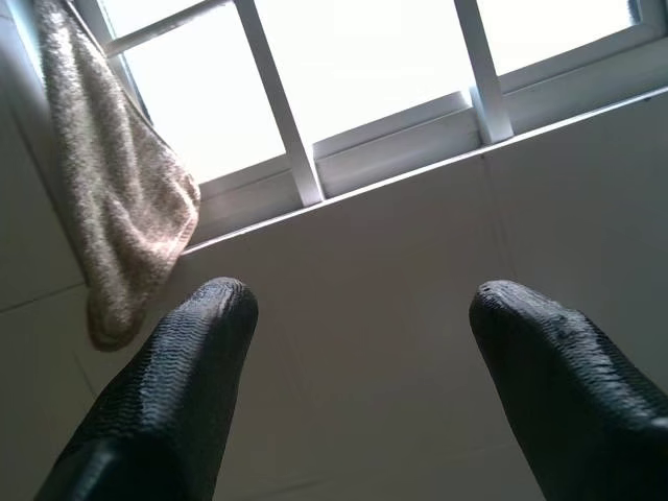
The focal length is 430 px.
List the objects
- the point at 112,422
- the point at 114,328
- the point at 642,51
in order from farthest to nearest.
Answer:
the point at 642,51, the point at 114,328, the point at 112,422

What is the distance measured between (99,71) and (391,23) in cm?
26.7

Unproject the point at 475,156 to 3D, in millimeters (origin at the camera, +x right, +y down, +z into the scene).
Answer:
(102, -69, 314)

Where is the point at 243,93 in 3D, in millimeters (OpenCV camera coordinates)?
(-94, -158, 428)

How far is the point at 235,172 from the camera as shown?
42.7 cm

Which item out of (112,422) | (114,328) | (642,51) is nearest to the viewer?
(112,422)

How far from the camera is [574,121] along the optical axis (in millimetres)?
303

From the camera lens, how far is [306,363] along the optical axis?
36.7cm

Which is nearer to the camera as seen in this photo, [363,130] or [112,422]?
[112,422]

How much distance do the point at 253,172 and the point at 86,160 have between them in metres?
0.145

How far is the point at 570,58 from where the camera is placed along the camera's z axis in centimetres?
37.5

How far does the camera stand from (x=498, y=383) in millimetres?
91

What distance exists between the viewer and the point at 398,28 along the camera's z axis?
39.9 cm

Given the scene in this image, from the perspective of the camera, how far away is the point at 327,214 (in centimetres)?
33.7

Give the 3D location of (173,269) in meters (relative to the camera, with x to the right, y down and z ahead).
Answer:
(-0.138, 0.017, 0.357)

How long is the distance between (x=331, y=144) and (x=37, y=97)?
10.03 inches

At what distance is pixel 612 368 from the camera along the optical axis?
62mm

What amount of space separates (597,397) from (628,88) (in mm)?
410

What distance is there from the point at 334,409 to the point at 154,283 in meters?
0.186

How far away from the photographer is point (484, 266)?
329 mm

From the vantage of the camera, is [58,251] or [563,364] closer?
[563,364]

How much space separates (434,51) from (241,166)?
0.219 meters

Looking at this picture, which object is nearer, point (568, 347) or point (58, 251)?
point (568, 347)
